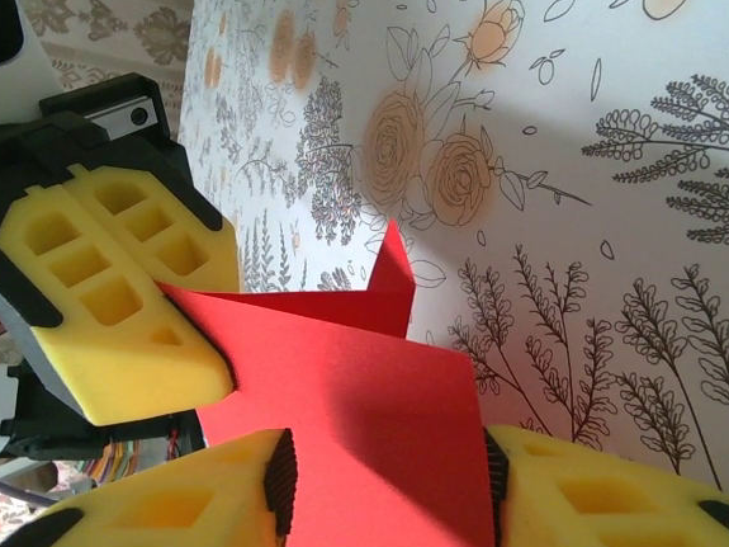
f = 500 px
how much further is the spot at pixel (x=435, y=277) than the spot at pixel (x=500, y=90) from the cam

0.9 in

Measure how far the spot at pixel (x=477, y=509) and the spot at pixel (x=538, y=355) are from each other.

1.7 in

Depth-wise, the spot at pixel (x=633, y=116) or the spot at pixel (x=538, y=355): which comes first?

the spot at pixel (x=633, y=116)

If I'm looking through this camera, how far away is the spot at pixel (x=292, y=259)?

10.1 in

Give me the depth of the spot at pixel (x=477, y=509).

3.2 in

